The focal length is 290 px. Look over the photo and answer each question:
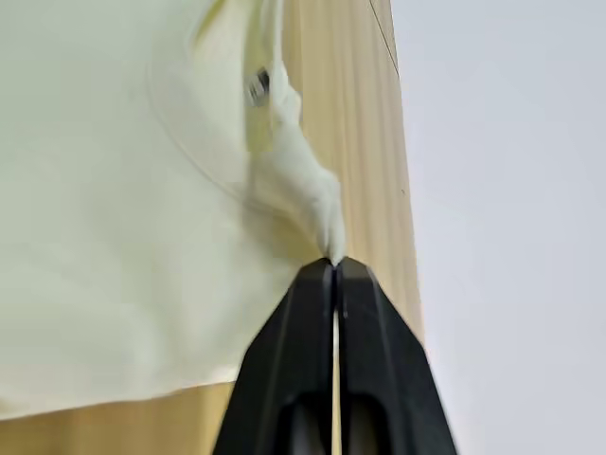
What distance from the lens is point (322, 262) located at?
8.4 cm

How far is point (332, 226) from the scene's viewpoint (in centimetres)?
9.2

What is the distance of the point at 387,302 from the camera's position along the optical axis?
6.9 centimetres

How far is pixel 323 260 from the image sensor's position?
0.277ft

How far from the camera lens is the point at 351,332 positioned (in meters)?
0.062
